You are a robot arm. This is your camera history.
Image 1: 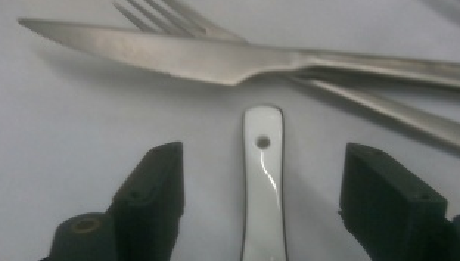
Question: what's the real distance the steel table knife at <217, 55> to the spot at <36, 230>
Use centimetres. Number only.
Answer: 10.9

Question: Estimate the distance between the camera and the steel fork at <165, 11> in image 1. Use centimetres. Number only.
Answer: 16.3

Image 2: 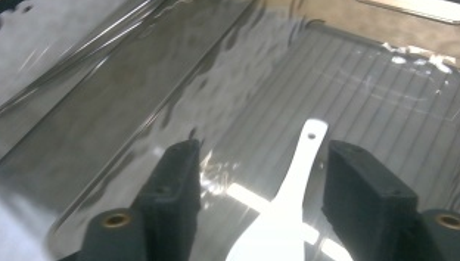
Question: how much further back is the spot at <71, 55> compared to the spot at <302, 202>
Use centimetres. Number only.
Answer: 12.3

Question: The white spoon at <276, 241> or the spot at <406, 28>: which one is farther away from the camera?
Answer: spot at <406, 28>

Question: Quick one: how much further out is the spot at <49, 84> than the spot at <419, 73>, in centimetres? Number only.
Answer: 7.1

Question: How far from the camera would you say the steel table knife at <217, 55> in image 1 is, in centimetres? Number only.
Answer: 13.7

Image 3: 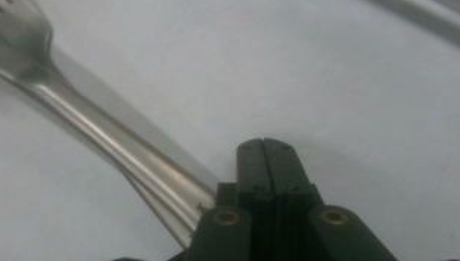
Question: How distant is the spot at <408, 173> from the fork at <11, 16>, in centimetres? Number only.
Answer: 15.4

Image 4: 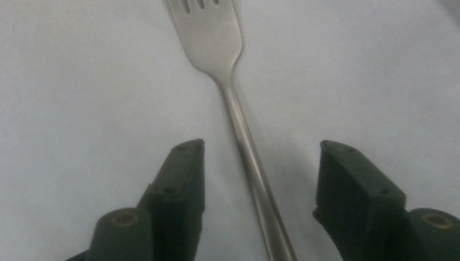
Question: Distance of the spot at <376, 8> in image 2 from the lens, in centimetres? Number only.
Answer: 24.8

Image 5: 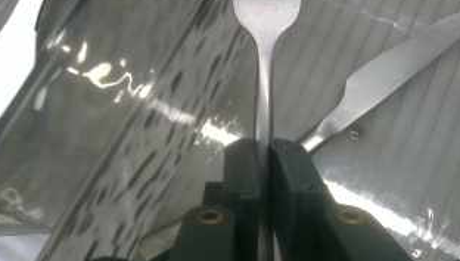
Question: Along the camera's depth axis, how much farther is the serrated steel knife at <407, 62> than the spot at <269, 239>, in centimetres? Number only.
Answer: 8.9

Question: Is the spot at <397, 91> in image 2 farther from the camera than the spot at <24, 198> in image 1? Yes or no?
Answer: Yes

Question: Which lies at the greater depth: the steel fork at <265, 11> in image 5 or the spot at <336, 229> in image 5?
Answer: steel fork at <265, 11> in image 5

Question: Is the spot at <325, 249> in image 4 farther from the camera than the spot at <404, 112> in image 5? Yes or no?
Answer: No

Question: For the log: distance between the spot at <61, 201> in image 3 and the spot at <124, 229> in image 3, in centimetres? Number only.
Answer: 2.7

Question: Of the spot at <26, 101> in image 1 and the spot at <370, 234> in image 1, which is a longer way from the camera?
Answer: spot at <26, 101> in image 1

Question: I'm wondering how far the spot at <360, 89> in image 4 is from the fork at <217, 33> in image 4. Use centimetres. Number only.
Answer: 6.0

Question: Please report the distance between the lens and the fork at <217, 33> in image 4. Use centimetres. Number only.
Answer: 13.0

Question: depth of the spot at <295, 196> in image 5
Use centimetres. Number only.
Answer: 6.8

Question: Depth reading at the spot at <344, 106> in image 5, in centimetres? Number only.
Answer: 16.9

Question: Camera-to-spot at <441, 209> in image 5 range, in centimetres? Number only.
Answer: 15.7

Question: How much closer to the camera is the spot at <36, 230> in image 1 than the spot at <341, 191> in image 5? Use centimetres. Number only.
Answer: 2.4

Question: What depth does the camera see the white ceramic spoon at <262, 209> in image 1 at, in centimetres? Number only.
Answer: 12.4

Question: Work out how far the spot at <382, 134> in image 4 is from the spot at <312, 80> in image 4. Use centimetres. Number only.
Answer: 3.5

